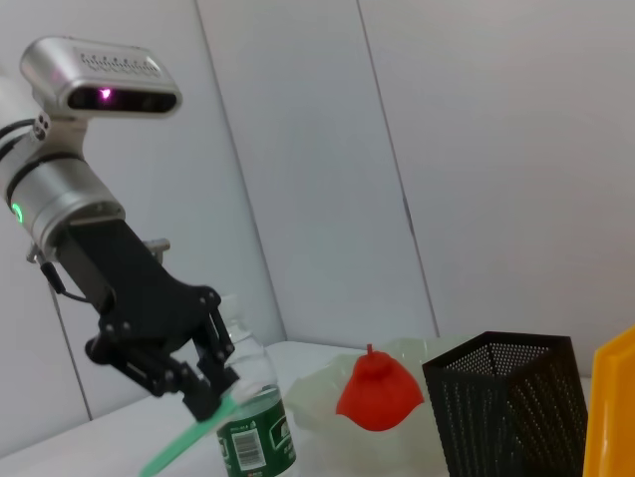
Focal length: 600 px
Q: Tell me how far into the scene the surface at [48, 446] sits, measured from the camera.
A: about 81.8 cm
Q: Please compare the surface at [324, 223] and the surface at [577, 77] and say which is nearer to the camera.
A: the surface at [577, 77]
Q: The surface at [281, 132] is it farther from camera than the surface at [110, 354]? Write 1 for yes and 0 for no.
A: 1
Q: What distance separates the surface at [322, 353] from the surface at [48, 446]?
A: about 39.4 cm
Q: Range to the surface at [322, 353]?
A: about 91.9 cm
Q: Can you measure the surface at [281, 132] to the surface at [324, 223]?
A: about 15.7 cm
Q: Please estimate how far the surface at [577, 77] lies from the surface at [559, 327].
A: about 24.2 cm
